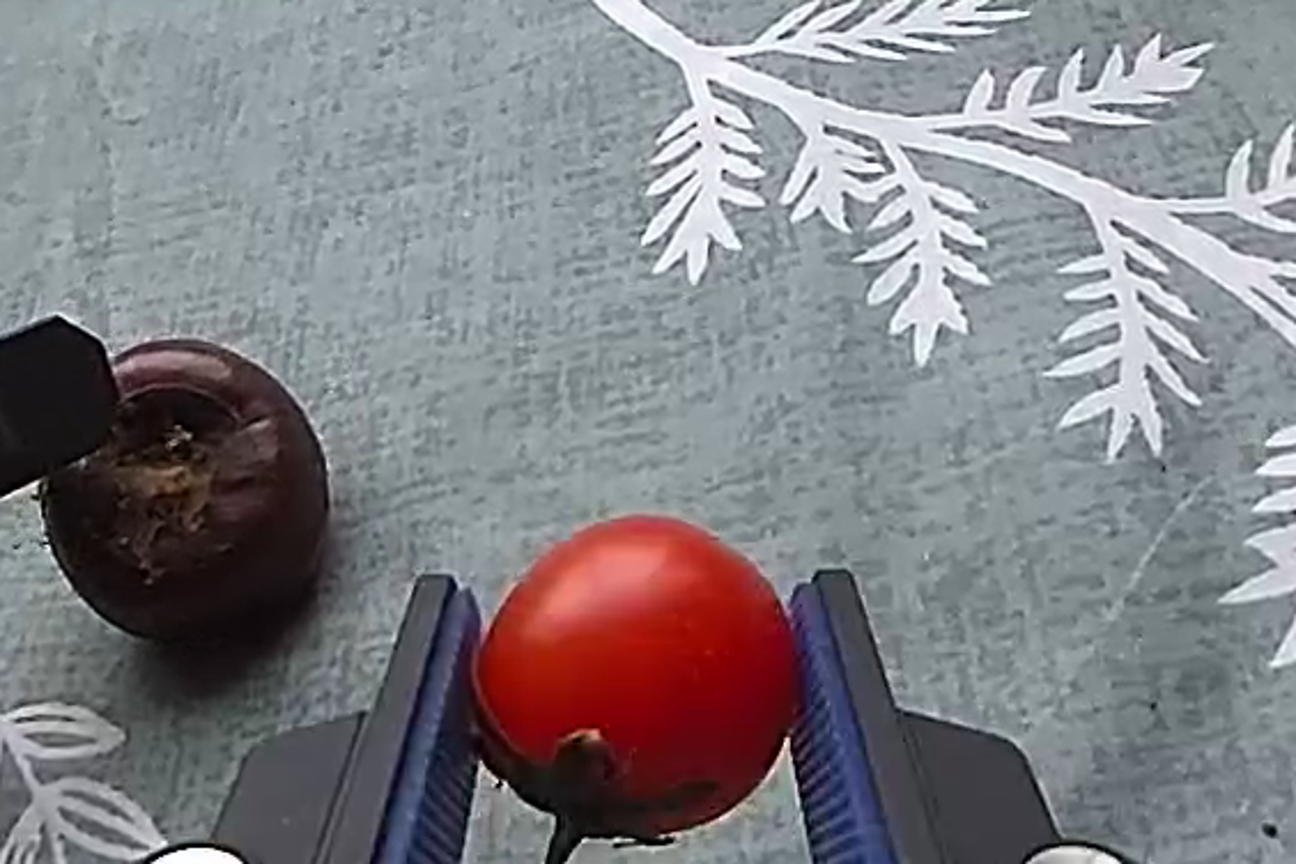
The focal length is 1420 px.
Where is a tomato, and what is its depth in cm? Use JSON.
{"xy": [639, 672], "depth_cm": 10.7}
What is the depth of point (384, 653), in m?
0.178
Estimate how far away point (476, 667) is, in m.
0.114
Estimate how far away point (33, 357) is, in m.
0.170
